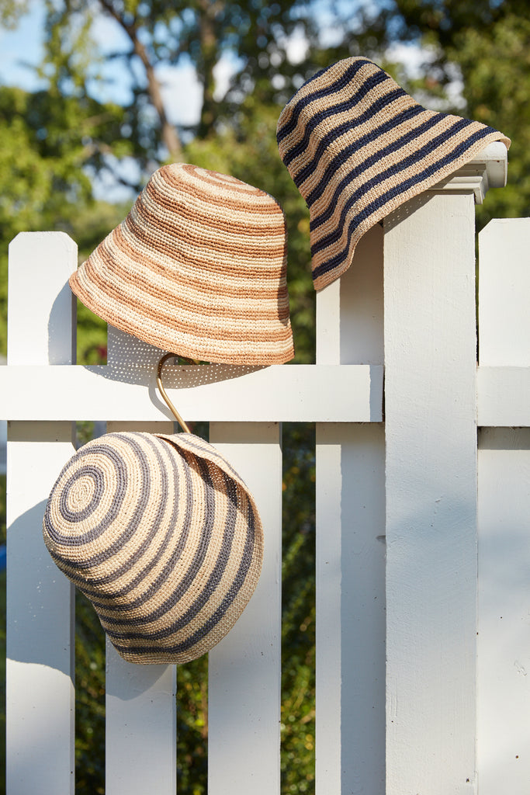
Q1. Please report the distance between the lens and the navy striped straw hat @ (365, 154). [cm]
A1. Close to 114.3 cm.

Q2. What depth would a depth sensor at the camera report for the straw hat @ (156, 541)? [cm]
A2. I'd estimate 108.8 cm.

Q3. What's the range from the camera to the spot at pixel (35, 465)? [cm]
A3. I'd say 129.5 cm.

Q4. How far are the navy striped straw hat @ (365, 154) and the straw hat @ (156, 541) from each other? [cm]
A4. Around 54.7 cm, point to point.

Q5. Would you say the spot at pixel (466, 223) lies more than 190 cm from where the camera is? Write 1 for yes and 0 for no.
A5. 0

